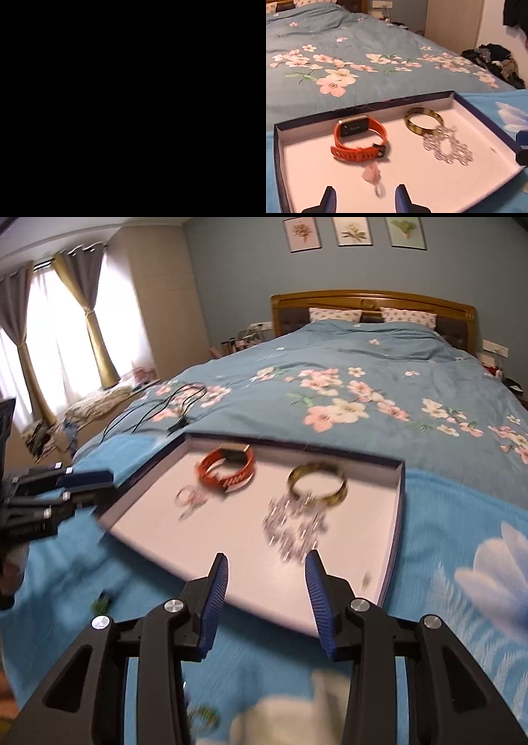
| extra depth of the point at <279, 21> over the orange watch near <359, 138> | 111.3 cm. |
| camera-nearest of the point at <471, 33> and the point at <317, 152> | The point at <317, 152>. |
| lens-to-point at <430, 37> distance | 259.1 cm. |
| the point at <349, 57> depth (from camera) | 80.0 cm. |
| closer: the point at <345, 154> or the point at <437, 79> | The point at <345, 154>. |
